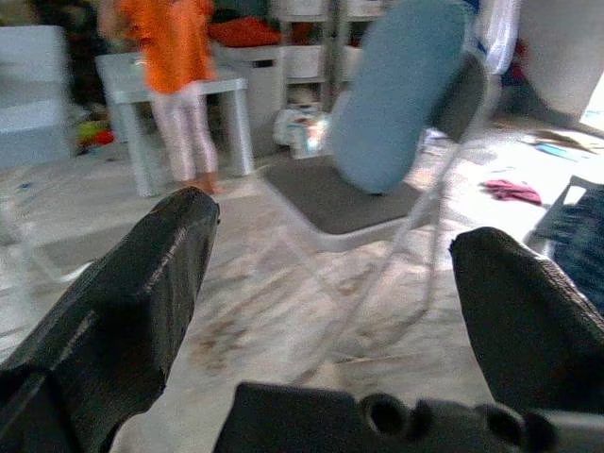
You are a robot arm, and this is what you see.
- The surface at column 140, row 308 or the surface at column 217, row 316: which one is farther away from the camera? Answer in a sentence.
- That's the surface at column 217, row 316.
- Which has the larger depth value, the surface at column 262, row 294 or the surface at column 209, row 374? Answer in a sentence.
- The surface at column 262, row 294 is the farther one.
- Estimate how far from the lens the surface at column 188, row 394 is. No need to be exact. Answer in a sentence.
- It's about 91 cm away.
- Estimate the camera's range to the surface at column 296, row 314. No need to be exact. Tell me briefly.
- 111 cm, roughly.
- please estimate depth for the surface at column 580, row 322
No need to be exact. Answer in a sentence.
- It's 6 cm away.
